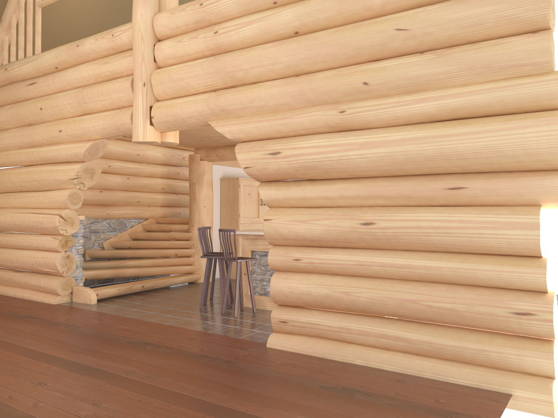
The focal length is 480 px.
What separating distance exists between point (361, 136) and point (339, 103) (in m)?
0.52

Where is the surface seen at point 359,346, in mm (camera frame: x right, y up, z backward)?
(850, -1451, -5077)

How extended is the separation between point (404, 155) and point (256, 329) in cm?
316

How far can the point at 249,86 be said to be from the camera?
6.02 meters

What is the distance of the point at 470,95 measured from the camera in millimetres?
4495

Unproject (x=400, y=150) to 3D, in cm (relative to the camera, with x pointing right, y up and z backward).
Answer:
(120, 58, -477)

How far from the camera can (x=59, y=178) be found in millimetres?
8373

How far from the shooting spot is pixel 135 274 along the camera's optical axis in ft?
31.8

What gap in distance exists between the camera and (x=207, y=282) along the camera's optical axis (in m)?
8.15

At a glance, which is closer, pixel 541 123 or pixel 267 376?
pixel 541 123

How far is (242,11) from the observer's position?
243 inches

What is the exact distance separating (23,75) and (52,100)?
132 centimetres

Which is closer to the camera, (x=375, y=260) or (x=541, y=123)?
(x=541, y=123)

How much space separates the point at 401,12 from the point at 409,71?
26.2 inches

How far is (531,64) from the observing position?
4.22m

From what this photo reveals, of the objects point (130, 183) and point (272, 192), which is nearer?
point (272, 192)

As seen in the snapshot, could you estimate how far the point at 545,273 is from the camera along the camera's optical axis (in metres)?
4.11

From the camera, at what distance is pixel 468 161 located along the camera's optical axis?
448 cm

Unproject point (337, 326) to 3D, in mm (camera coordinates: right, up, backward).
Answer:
(632, -1267, -5213)

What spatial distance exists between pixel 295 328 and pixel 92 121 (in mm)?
4740

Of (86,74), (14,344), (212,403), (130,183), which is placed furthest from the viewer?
(130,183)

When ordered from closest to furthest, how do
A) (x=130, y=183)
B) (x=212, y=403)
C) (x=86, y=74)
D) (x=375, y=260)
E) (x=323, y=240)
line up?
1. (x=212, y=403)
2. (x=375, y=260)
3. (x=323, y=240)
4. (x=86, y=74)
5. (x=130, y=183)

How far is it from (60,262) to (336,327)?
5281 mm
